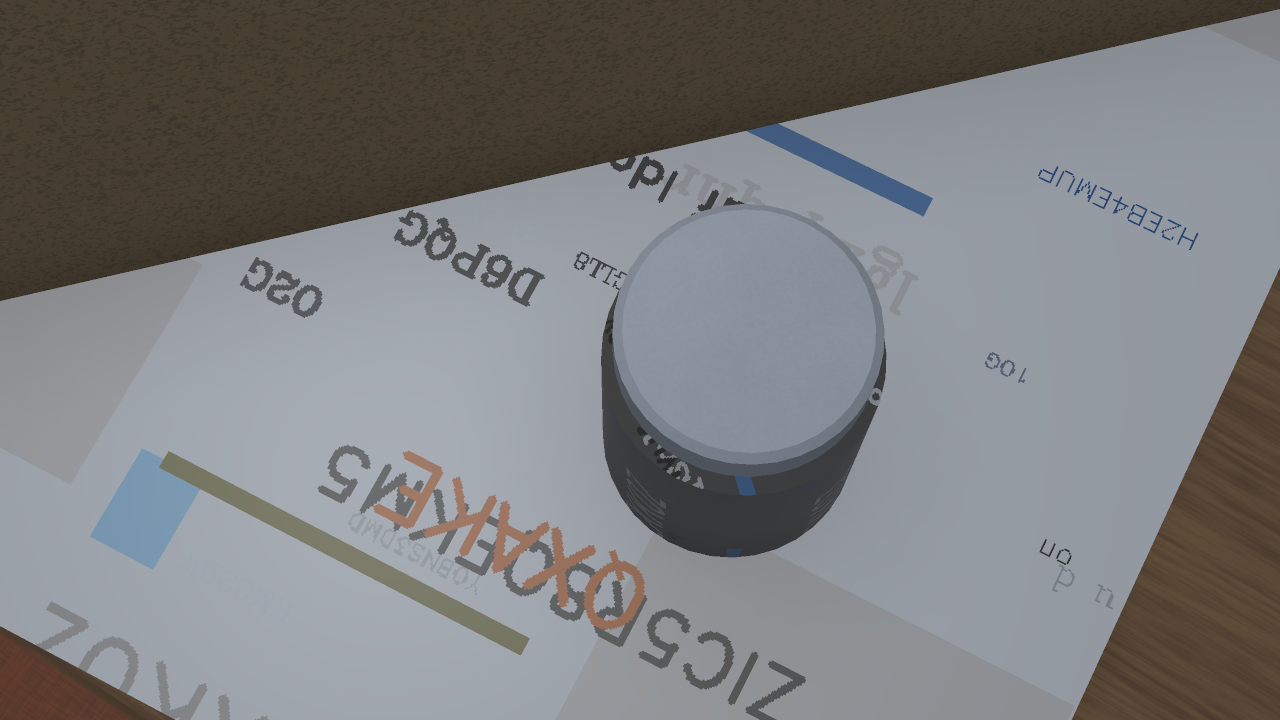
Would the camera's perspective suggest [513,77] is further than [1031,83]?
No

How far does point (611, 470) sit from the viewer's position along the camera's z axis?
1.788ft

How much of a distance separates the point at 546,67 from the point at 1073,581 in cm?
18.0

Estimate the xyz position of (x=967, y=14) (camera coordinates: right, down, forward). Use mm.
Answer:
(79, -84, 547)

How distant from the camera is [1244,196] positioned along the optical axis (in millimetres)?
581

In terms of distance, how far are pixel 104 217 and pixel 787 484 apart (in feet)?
0.583

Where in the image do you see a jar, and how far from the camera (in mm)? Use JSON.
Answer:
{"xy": [739, 378], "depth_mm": 468}

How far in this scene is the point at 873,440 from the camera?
22.15 inches

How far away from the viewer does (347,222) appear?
0.577m

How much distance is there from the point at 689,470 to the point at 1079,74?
0.591 feet

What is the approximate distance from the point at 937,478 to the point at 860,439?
0.256 ft

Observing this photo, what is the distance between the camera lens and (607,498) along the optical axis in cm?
55.8

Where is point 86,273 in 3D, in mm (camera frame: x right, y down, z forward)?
(-139, -22, 567)

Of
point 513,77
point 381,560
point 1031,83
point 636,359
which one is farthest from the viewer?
point 1031,83

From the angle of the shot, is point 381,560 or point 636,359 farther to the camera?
point 381,560

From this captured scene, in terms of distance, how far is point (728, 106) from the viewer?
22.27 inches

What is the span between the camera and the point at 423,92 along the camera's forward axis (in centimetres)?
51.2

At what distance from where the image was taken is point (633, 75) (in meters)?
0.532
